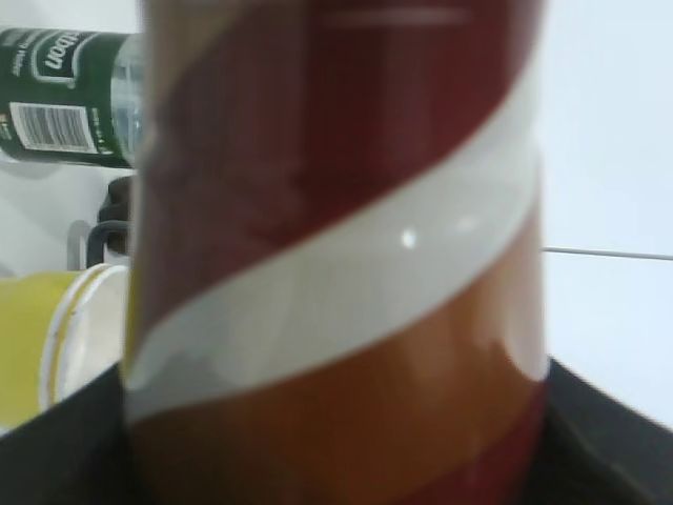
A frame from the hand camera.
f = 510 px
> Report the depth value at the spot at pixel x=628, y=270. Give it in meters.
0.548 meters.
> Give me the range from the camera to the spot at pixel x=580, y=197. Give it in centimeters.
53.4 centimeters.
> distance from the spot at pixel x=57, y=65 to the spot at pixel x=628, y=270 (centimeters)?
54.9 centimeters.
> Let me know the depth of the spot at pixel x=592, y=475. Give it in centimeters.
5.9 centimeters.
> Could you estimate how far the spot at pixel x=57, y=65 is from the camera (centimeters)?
20.3 centimeters.
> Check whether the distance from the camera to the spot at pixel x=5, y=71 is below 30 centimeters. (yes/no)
Yes.
